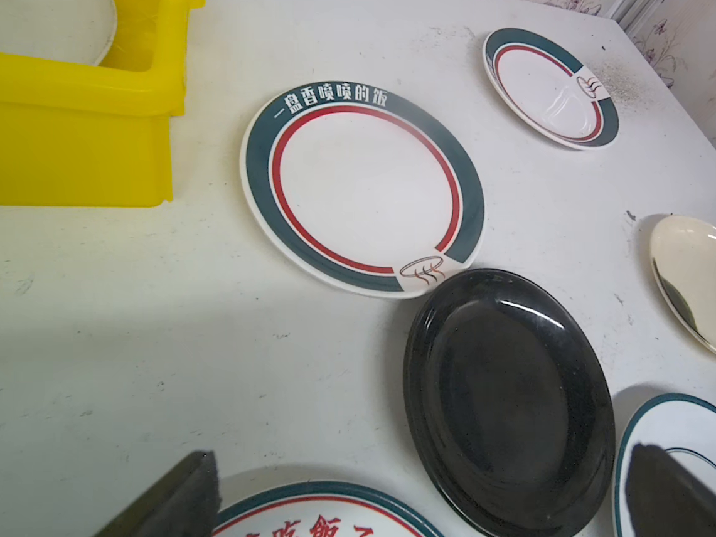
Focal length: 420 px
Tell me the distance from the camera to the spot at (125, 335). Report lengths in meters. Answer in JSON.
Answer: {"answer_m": 0.237}
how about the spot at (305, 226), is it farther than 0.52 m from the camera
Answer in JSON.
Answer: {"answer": false}
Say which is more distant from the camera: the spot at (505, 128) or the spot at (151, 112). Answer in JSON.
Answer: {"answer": "spot at (505, 128)"}
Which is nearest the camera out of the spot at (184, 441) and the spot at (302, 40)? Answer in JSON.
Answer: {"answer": "spot at (184, 441)"}
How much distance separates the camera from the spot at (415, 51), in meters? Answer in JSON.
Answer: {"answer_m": 0.418}
